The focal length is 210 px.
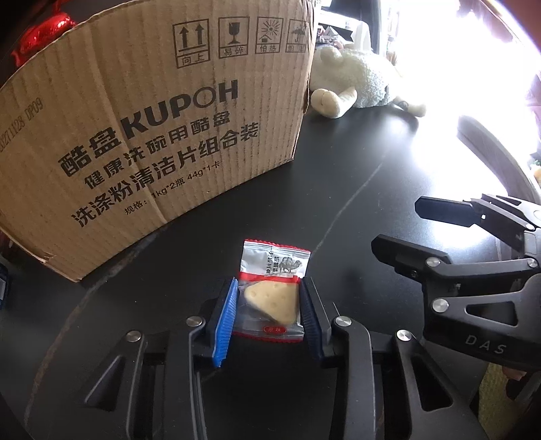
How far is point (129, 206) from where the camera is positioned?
0.110 meters

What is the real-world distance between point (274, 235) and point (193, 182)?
0.224ft

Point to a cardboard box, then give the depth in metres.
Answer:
[152,129], 0.085 metres

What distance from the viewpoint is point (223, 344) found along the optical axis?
76mm

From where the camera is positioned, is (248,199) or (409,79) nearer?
(248,199)

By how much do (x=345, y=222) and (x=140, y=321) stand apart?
0.558 feet

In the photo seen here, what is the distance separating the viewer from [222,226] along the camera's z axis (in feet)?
0.500

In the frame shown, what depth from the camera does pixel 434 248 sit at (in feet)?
0.493

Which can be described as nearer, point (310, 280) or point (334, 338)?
point (334, 338)

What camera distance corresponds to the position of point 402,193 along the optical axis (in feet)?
0.599

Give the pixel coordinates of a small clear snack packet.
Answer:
[272,291]

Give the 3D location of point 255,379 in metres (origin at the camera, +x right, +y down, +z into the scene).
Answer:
(-0.007, 0.087, 0.099)

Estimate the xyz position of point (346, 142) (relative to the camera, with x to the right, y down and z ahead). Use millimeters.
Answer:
(94, -106, 222)

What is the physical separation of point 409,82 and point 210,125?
0.489 meters

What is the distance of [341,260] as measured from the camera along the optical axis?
141 millimetres

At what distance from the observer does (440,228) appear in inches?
6.38

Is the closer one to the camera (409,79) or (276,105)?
(276,105)

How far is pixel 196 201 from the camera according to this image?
152 mm

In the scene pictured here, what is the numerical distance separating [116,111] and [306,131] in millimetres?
210
